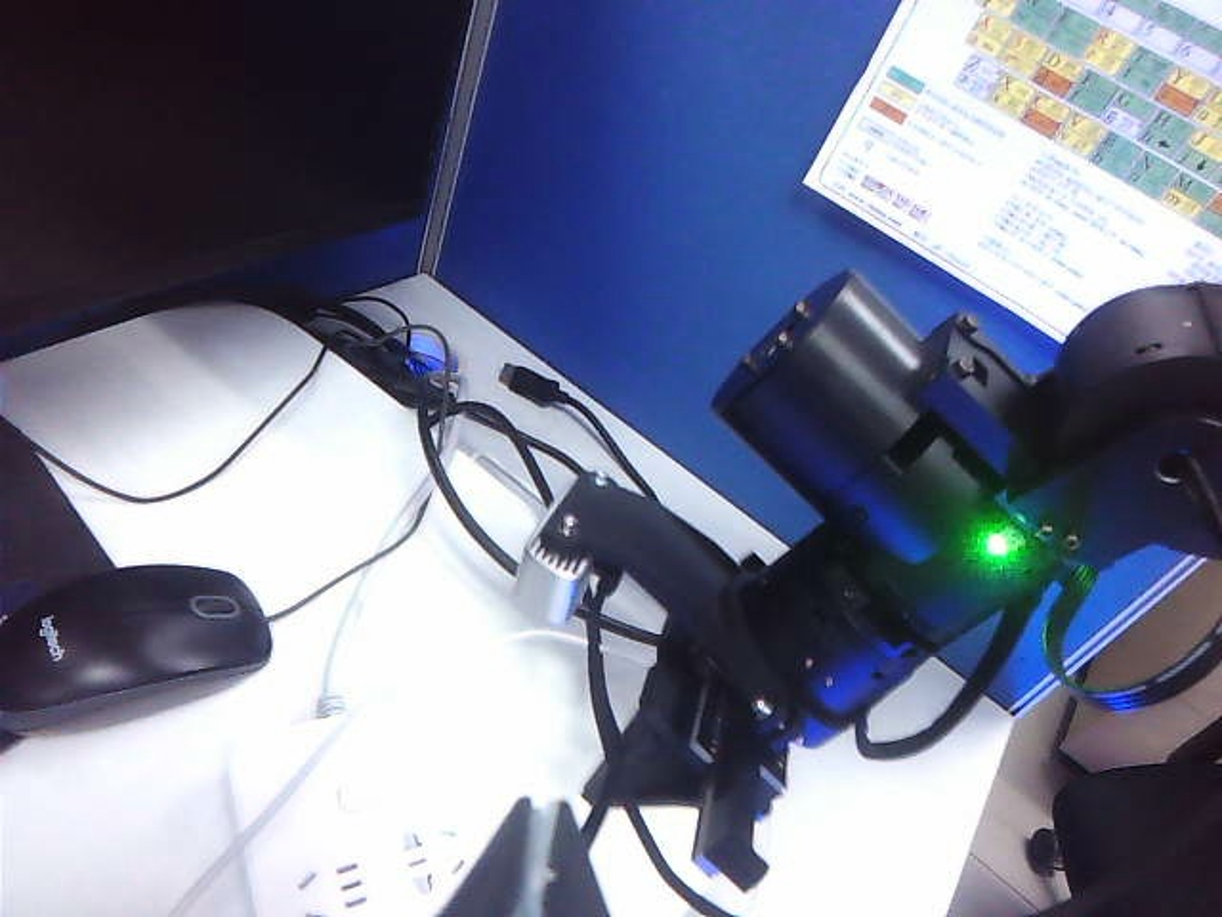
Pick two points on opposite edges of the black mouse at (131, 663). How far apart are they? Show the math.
True span: about 6.3 cm
Endpoints: (108, 571), (144, 715)
Span in the image = sqrt((144 - 108)^2 + (715 - 571)^2) = 148 px
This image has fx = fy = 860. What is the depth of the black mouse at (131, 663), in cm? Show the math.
Distance = focal length * true span / span in the image = 860 * 6.3 / 148 = 36.6 cm
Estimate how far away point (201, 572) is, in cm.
39.2
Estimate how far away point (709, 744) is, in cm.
29.2
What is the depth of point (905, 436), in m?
0.251
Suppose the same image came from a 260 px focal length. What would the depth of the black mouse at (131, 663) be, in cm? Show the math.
Distance = focal length * true span / span in the image = 260 * 6.3 / 148 = 11.1 cm
